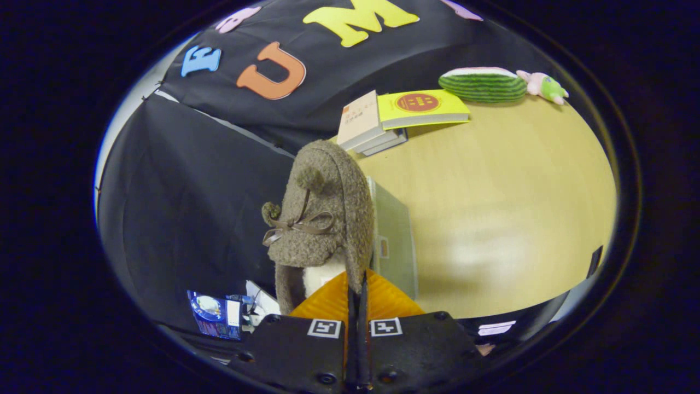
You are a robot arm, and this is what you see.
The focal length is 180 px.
The distance from the camera to the storage box at 394,241 is 0.318 m.
The distance from the camera to the table at 509,208 is 0.273 m.
The distance from the camera to the fuzzy brown shoe at 320,219 is 0.142 m.
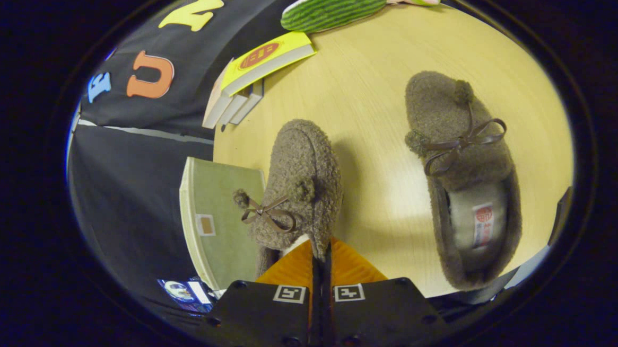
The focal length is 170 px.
The distance from the camera to the pale green storage box at 214,225 is 0.243 m.
The distance from the camera to the point at 353,271 is 0.087 m.
The distance from the camera to the point at 230,182 is 0.305 m.
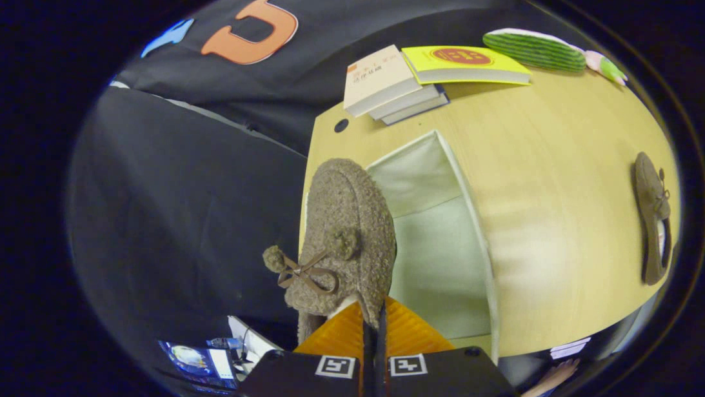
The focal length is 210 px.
The distance from the camera to the open storage box at 443,237 is 0.315 m.
The distance from the camera to the point at 209,212 is 0.727 m.
The distance from the camera to the wooden table at 553,192 is 0.215 m.
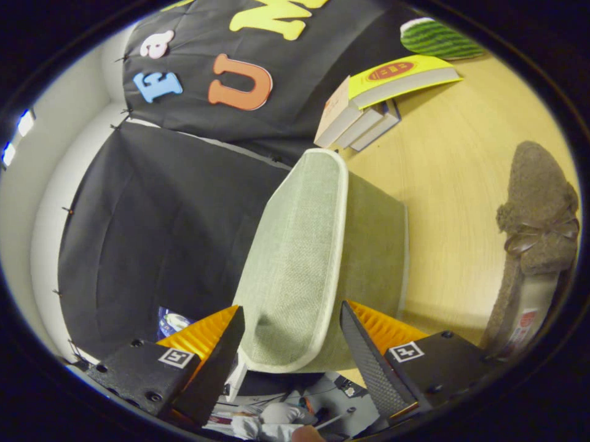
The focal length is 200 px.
The distance from the camera to the point at 185,298 is 0.965 m.
The distance from the camera to the point at 285,364 is 0.113 m.
The distance from the camera to the storage box at 319,258 is 0.154 m.
